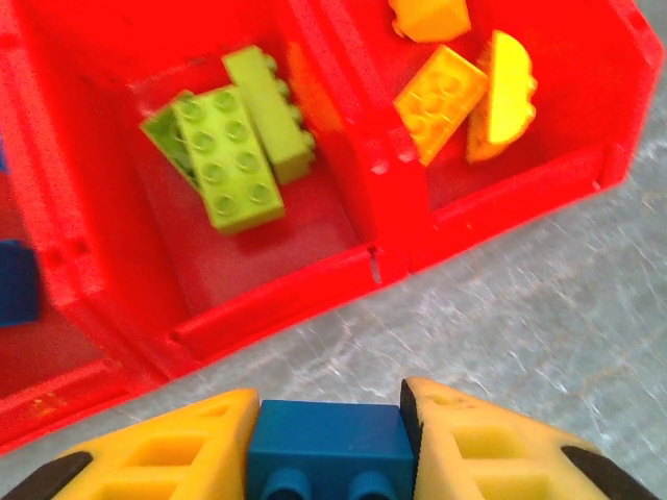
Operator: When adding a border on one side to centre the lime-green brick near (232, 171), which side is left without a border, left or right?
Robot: right
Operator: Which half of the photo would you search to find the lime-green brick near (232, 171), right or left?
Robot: left
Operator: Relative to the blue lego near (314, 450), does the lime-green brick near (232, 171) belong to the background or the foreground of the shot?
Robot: the background
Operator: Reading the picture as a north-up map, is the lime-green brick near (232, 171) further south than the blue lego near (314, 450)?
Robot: no
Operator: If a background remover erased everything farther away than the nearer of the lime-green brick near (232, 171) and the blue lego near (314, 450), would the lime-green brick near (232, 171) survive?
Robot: no
